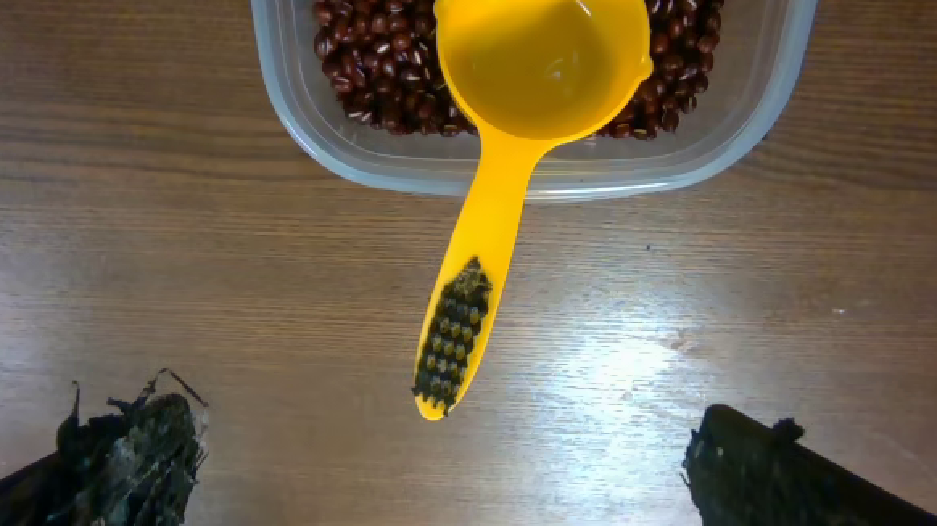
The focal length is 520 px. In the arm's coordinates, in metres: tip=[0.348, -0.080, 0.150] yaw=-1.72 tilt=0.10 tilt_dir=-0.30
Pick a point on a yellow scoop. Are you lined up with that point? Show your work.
Yellow scoop: pixel (541, 12)
Going straight down, the gripper lands at: (447, 276)
Error right in the picture ≈ 0.028 m
Error up in the picture ≈ 0.076 m
Picture right, in the arm's axes = (cos(yaw), sin(yaw)) = (cos(-1.72), sin(-1.72)) = (-0.149, -0.989)
Picture up, in the arm's axes = (-sin(yaw), cos(yaw)) = (0.989, -0.149)
Move = error right · picture right + error up · picture up = 0.028 · (-0.149, -0.989) + 0.076 · (0.989, -0.149) = (0.071, -0.039) m
Target = tip + move = (0.348, -0.080) + (0.071, -0.039) = (0.419, -0.119) m
Length of the move = √(0.071² + (-0.039)²) = 0.081 m
Lined up (within 0.02 m)? 0.081 ≥ 0.02, so no
